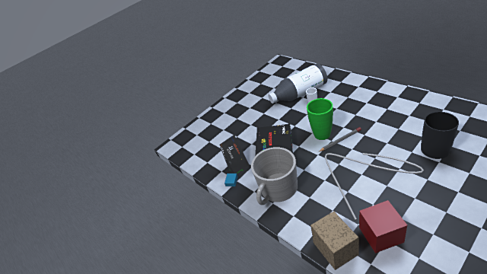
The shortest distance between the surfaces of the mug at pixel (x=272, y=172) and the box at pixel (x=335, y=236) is 111 mm.
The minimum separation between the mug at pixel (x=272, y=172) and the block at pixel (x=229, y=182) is 61 mm.
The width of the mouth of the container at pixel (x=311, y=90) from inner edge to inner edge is 27 mm.
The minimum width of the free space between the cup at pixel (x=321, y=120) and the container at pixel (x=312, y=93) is 105 mm.
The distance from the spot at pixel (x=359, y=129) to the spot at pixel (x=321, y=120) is 116 mm.
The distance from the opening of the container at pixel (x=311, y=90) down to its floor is 34 mm.
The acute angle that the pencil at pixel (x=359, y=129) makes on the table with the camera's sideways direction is 26 deg.
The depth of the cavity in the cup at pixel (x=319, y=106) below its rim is 91 mm.
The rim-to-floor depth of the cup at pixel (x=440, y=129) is 76 mm.
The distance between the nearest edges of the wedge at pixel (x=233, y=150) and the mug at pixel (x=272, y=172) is 61 mm.
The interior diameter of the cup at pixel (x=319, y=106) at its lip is 56 mm.
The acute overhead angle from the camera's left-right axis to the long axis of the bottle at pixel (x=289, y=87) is 27 deg.
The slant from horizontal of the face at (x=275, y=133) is 0 deg.
